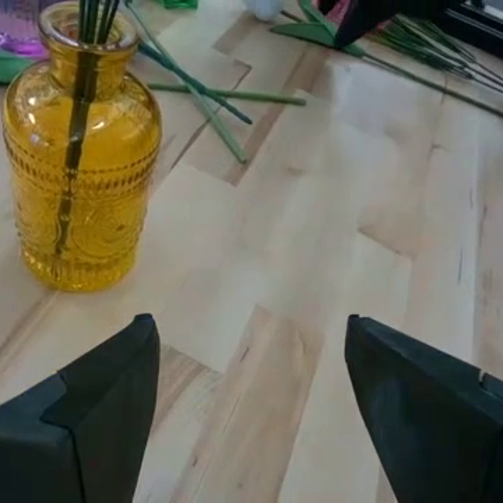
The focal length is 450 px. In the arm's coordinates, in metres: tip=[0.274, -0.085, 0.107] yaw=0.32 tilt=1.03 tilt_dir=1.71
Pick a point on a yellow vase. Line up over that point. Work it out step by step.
Yellow vase: pixel (78, 155)
Spot straight below the gripper: (161, 455)
Gap right in the picture: about -0.055 m
Gap up in the picture: about 0.086 m
Picture right, in the arm's axes = (cos(yaw), sin(yaw)) = (cos(0.32), sin(0.32)) = (0.949, 0.315)
Picture up, in the arm's axes = (-sin(yaw), cos(yaw)) = (-0.315, 0.949)
Move = gap right * picture right + gap up * picture up = -0.055 * (0.949, 0.315) + 0.086 * (-0.315, 0.949) = (-0.079, 0.064) m
Goal = tip + move = (0.274, -0.085) + (-0.079, 0.064) = (0.195, -0.021) m
Distance to move = sqrt((-0.079)^2 + 0.064^2) = 0.102 m
Lined up before moving (within 0.02 m)? 0.102 >= 0.02, so no
